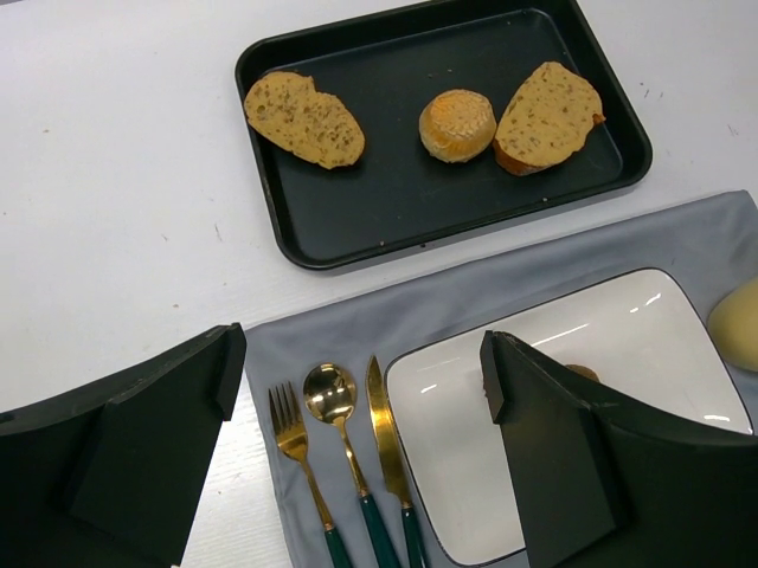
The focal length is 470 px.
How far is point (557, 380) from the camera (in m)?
0.10
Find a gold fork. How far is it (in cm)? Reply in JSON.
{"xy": [290, 432], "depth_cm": 35.8}
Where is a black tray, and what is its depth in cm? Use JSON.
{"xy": [385, 62], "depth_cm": 45.8}
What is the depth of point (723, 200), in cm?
40.5
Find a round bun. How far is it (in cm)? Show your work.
Location: (456, 123)
Edge pixels: (425, 147), (489, 104)
Span in the image = sqrt((489 - 425)^2 + (147 - 104)^2) = 77 px
Actual span: about 6.6 cm
Depth = focal length * actual span / span in the image = 470 * 6.6 / 77 = 40.3 cm
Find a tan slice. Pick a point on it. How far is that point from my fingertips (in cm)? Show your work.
Where the fingertips would meet: pixel (359, 340), depth: about 14.9 cm
Tan slice: pixel (309, 123), depth: about 40.4 cm
Ahead = object depth - fingertip depth = 40.4 - 14.9 = 25.5 cm
Right of the fingertips: about -5.4 cm
Down from the fingertips: about -16.0 cm
Total distance = sqrt(ahead^2 + right^2 + down^2) = sqrt(25.5^2 + (-5.4)^2 + (-16.0)^2) = 30.6 cm
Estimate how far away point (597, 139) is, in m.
0.44
